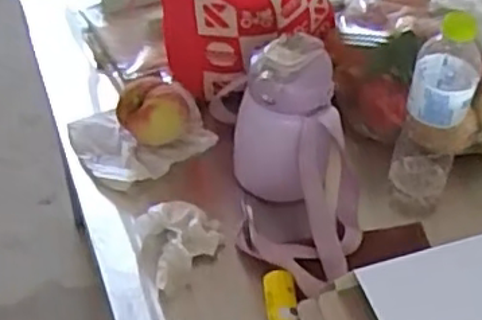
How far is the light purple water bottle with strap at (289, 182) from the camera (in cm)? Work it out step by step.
Edge pixels: (286, 33), (304, 296)
Real span ≈ 27.1 cm
Span in the image = sqrt((304 - 286)^2 + (296 - 33)^2) = 264 px
Focal length ≈ 750 px
Depth = focal length * real span / span in the image = 750 * 27.1 / 264 = 77.0 cm
